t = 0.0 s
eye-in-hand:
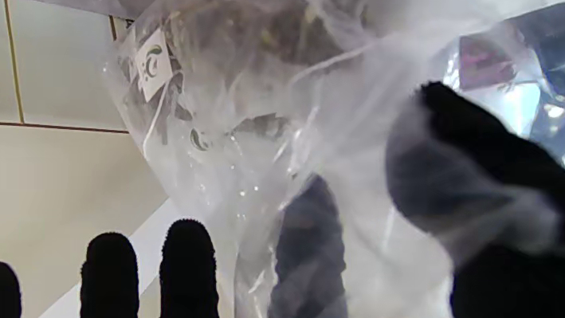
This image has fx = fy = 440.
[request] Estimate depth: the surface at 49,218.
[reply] Roughly 36.3cm
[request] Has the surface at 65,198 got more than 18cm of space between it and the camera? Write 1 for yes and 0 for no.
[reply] 1
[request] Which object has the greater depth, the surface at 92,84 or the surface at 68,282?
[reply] The surface at 92,84
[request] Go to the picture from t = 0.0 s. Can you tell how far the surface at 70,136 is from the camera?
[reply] Roughly 39.6cm
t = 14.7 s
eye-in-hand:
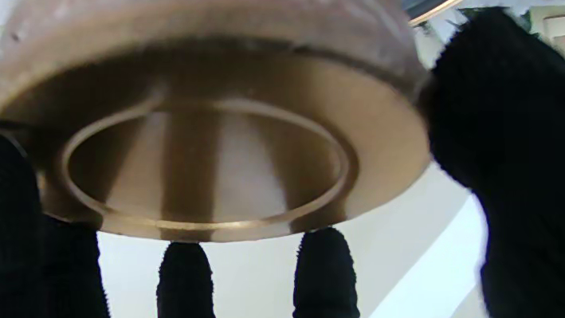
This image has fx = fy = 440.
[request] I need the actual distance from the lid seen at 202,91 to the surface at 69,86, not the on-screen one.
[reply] Roughly 2.0cm
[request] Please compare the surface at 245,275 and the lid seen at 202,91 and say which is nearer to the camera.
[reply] The lid seen at 202,91
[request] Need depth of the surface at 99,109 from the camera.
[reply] Roughly 6.9cm
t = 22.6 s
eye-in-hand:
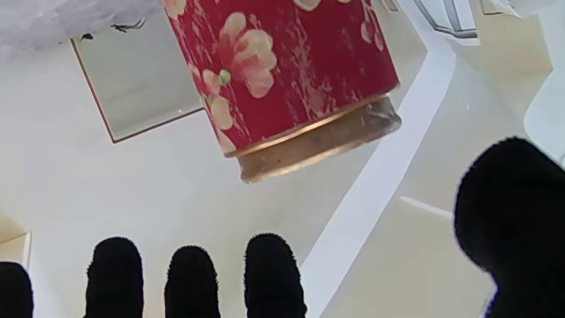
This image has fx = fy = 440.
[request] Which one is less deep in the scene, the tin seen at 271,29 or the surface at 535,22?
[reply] The tin seen at 271,29
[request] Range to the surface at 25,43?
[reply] Roughly 41.0cm
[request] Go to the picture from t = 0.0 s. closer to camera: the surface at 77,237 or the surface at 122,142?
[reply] The surface at 77,237
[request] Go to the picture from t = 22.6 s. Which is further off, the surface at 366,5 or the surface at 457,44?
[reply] The surface at 457,44
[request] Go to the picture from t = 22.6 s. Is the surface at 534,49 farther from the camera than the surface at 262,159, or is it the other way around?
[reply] The surface at 534,49
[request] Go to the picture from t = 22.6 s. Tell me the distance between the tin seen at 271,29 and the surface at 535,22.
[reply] Roughly 76.2cm
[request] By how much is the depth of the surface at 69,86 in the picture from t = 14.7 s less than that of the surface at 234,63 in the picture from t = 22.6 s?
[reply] 15.0cm
